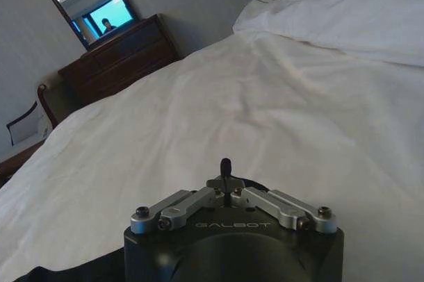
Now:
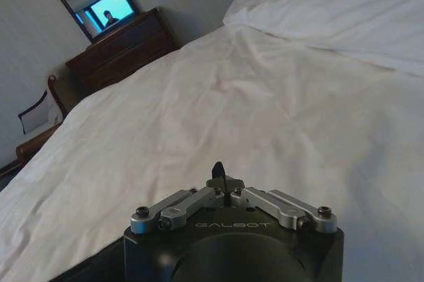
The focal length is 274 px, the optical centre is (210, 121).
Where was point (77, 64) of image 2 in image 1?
[71, 73]
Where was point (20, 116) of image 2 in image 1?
[8, 126]
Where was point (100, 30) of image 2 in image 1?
[98, 38]
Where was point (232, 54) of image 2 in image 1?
[258, 68]
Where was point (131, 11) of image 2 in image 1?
[130, 18]
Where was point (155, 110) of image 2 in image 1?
[153, 144]
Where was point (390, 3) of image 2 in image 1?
out of view
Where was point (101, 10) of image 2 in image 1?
[99, 17]
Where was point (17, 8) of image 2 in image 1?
[8, 12]
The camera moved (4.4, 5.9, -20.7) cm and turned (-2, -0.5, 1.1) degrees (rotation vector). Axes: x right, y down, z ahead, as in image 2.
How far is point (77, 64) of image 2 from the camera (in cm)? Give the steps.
Same point in image 1: (71, 73)
Lens distortion: small
Without the rotation = (71, 73) rotated by (2, 0.5, -1.1) degrees = (72, 66)
Disparity in x = 72 − 77 = -5 px, too small to triangulate
Estimated depth ≈ 292.2 cm
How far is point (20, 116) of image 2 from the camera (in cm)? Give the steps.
Same point in image 1: (8, 126)
Lens distortion: small
Without the rotation = (8, 126) rotated by (2, 0.5, -1.1) degrees = (12, 120)
Disparity in x = 12 − 20 = -8 px, too small to triangulate
Estimated depth ≈ 355.1 cm
